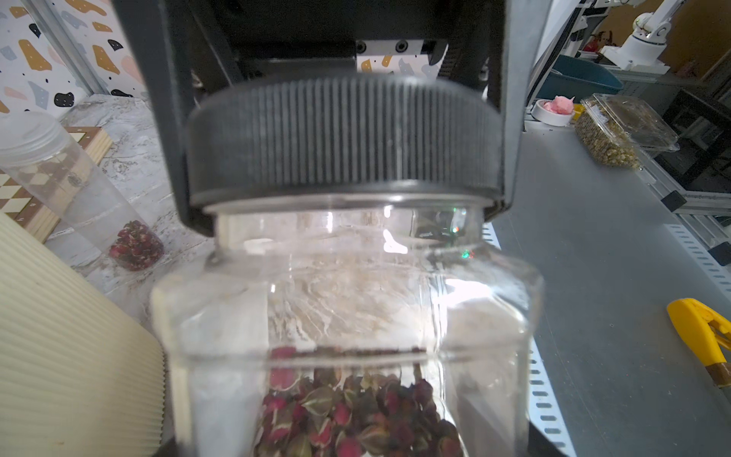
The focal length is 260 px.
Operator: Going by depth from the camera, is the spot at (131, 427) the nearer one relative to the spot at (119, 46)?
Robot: Yes.
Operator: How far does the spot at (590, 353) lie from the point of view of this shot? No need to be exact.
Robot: Roughly 33 cm.
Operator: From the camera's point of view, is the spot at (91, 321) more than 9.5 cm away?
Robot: Yes.
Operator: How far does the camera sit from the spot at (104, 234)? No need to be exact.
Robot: Roughly 29 cm.
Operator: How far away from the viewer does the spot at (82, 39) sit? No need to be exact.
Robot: Roughly 53 cm.
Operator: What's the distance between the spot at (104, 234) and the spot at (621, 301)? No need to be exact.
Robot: Roughly 69 cm.
